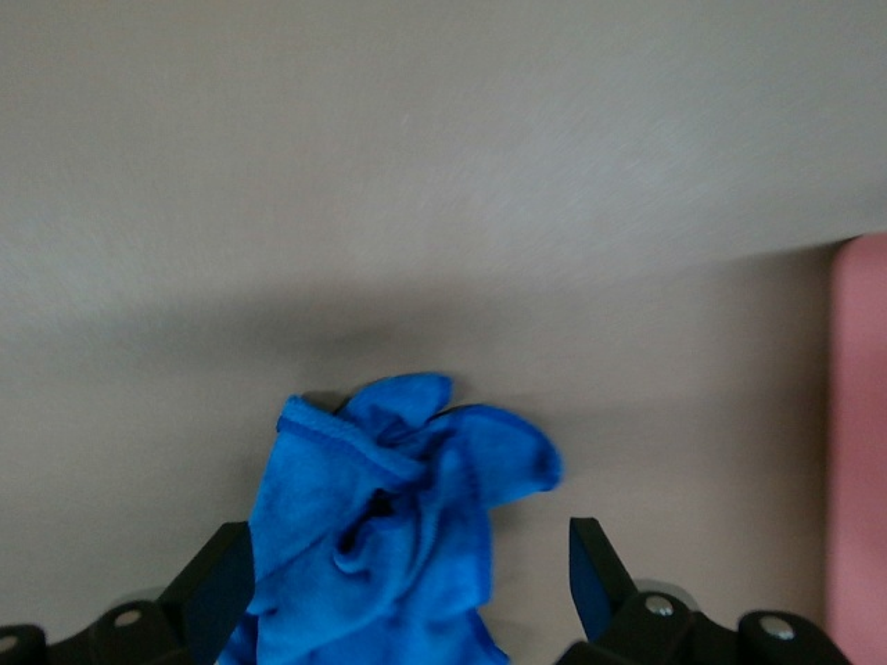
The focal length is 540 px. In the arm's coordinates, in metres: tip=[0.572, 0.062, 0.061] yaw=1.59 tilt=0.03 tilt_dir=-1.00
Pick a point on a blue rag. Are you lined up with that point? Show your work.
Blue rag: pixel (380, 488)
Where the gripper would land: (420, 477)
Gap right in the picture: about -0.015 m
Gap up in the picture: about -0.004 m
Picture right, in the arm's axes = (cos(yaw), sin(yaw)) = (cos(1.59), sin(1.59)) = (-0.019, 1.000)
Picture up, in the arm's axes = (-sin(yaw), cos(yaw)) = (-1.000, -0.019)
Move = gap right * picture right + gap up * picture up = -0.015 * (-0.019, 1.000) + (-0.004) * (-1.000, -0.019) = (0.004, -0.015) m
Target = tip + move = (0.572, 0.062) + (0.004, -0.015) = (0.576, 0.047) m
Distance to move = sqrt(0.004^2 + (-0.015)^2) = 0.016 m
Lined up (within 0.02 m)? 0.016 < 0.02, so yes
